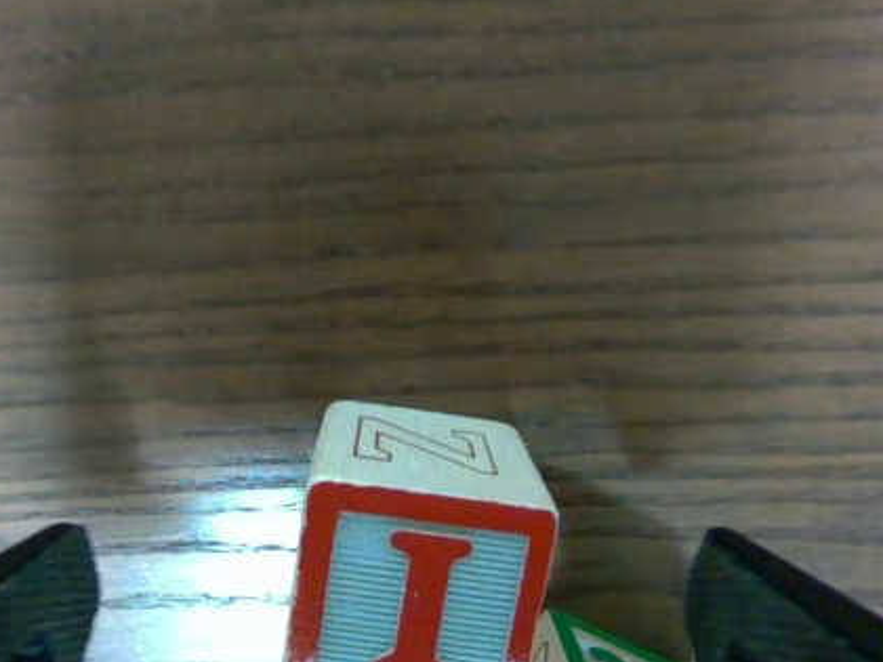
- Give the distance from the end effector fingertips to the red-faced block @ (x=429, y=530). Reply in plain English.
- Right now, the red-faced block @ (x=429, y=530) is 0.7 inches from the gripper tips.
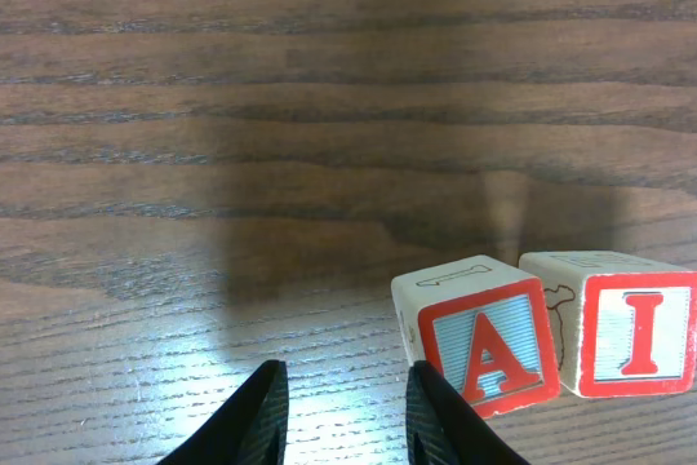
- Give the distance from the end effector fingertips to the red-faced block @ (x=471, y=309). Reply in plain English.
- Right now, the red-faced block @ (x=471, y=309) is 1.3 inches from the gripper tips.
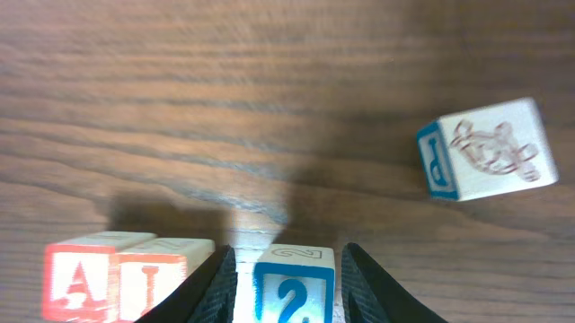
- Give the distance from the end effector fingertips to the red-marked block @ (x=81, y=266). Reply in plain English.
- Right now, the red-marked block @ (x=81, y=266) is 3.3 inches from the gripper tips.
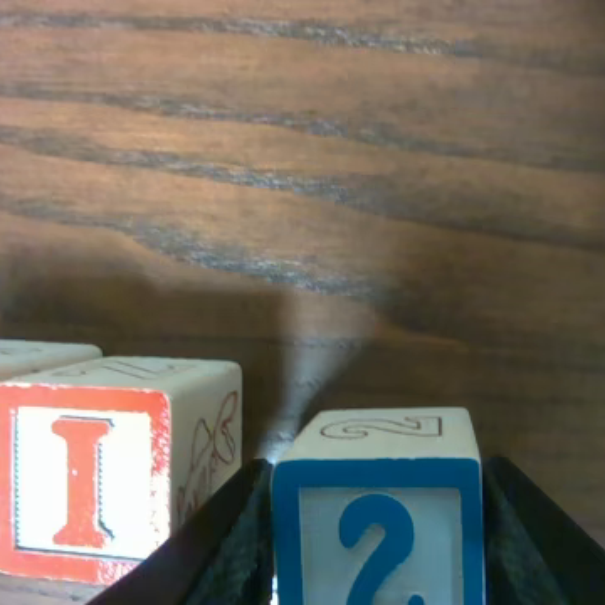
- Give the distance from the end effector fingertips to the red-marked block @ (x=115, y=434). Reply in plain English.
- Right now, the red-marked block @ (x=115, y=434) is 1.7 inches from the gripper tips.
